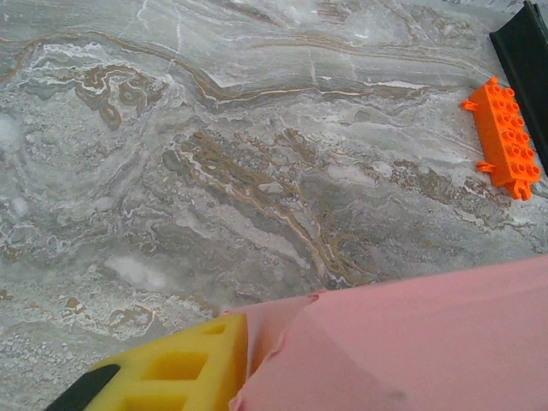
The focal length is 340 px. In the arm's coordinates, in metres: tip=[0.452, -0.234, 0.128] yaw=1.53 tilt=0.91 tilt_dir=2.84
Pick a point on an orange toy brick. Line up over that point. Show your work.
Orange toy brick: at (509, 163)
Where the gripper would land: (223, 343)
Gap right in the picture ≈ 0.225 m
Gap up in the picture ≈ 0.140 m
Picture right, in the arm's axes = (cos(yaw), sin(yaw)) = (cos(1.53), sin(1.53)) = (0.041, 0.999)
Picture up, in the arm's axes = (-sin(yaw), cos(yaw)) = (-0.999, 0.041)
Move = gap right × picture right + gap up × picture up = 0.225 × (0.041, 0.999) + 0.140 × (-0.999, 0.041) = (-0.131, 0.231) m
Target = tip + move = (0.452, -0.234) + (-0.131, 0.231) = (0.321, -0.003) m
Distance to move = √((-0.131)² + 0.231²) = 0.266 m
Lined up before the move (within 0.02 m)? 0.266 ≥ 0.02, so no
